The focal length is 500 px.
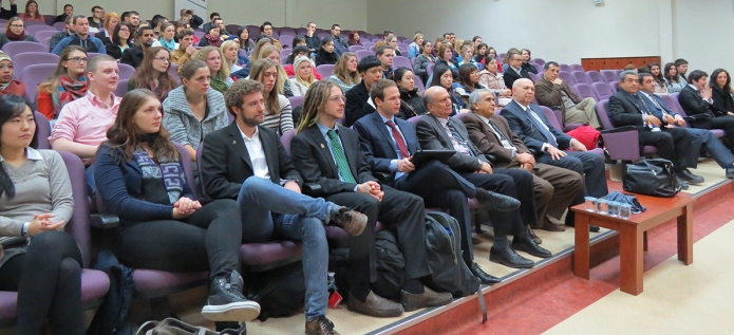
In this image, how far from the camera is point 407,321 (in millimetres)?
1800

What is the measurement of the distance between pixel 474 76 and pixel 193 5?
6392 millimetres

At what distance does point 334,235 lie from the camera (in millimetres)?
1936

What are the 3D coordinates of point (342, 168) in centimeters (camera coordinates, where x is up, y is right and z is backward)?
(0, -11, -226)

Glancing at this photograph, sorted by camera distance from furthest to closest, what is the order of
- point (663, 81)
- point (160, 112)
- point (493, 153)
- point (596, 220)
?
point (663, 81) > point (493, 153) > point (596, 220) > point (160, 112)

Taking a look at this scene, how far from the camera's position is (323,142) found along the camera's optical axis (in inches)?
87.4

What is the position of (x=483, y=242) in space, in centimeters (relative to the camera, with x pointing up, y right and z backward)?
(-41, 63, -274)

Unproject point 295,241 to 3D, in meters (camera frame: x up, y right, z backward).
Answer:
(-0.27, -0.26, -1.85)

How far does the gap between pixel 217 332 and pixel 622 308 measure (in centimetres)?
165

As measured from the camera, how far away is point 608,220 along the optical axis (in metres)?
2.33

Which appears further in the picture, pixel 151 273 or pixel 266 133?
pixel 266 133

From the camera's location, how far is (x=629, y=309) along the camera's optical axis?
2.12 m

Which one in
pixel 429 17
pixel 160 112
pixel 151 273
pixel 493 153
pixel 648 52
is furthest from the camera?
pixel 429 17

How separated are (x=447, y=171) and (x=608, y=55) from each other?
7265 millimetres

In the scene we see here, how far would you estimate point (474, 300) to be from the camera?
2.04m

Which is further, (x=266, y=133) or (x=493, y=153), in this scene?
(x=493, y=153)

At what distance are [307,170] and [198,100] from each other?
75 cm

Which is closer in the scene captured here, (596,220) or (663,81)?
(596,220)

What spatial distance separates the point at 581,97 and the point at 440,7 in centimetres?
663

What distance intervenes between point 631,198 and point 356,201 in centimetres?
145

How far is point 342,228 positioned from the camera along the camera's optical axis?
1.85 meters

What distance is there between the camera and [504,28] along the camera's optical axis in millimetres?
9789

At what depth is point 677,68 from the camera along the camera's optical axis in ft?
22.1
